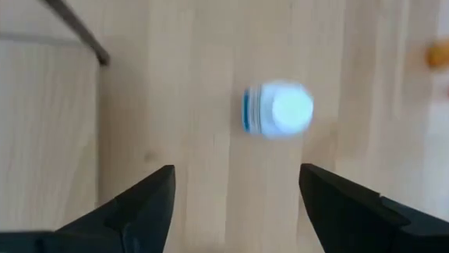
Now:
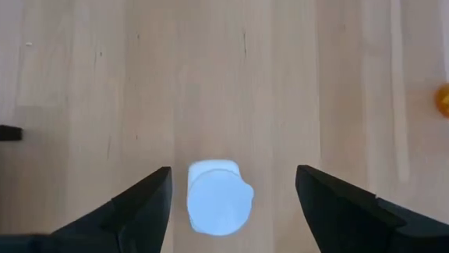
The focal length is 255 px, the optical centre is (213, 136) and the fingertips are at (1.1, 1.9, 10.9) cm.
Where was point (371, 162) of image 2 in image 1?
[375, 100]
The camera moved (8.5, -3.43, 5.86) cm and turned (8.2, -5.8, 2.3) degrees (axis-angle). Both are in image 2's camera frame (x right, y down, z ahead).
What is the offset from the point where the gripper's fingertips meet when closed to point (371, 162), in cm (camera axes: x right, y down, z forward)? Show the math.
Match in image 1: (375, 100)
Lens distortion: small
Without the rotation = (375, 100) rotated by (-8.2, 5.8, -2.3) degrees = (411, 128)
Disparity in x = 411 - 371 = 40 px
Pixels from centre = 411 - 213 = 198 px
Depth = (focal length × move right - pixels from centre × move ahead) / disparity = (255 × 8.5 - 198 × 5.86) / 40 = (2167.5 - 1160.28) / 40 = 1007.22 / 40 = 25.2 cm
Right of the camera ≈ 15.8 cm
Down from the camera ≈ 2.6 cm
From the fingertips = (right, down, depth) - fingertips = (15.8, 2.6, 25.2) - (1.1, 1.9, 10.9) = (14.7, 0.7, 14.3) cm
Between the fingers? no
